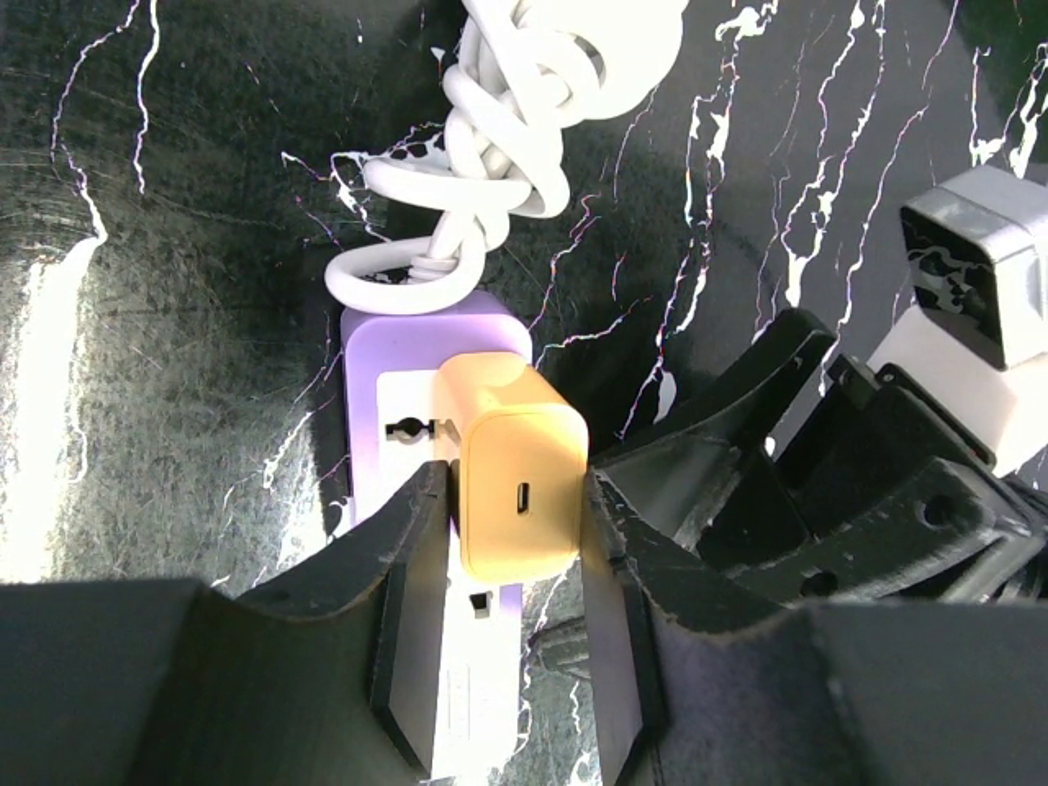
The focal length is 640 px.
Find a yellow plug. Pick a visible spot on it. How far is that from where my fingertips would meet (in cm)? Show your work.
Where the fingertips would meet: at (518, 481), depth ≈ 14.9 cm
Yellow plug: at (518, 441), depth ≈ 13.1 cm
Ahead = object depth − fingertip depth = 13.1 − 14.9 = -1.8 cm
Right of the fingertips ≈ 0.0 cm
Down from the fingertips ≈ -1.1 cm
Total distance = √(ahead² + right² + down²) = √((-1.8)² + 0.0² + (-1.1)²) = 2.1 cm
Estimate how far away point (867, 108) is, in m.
0.262
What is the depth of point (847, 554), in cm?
15.7
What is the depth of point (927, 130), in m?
0.281
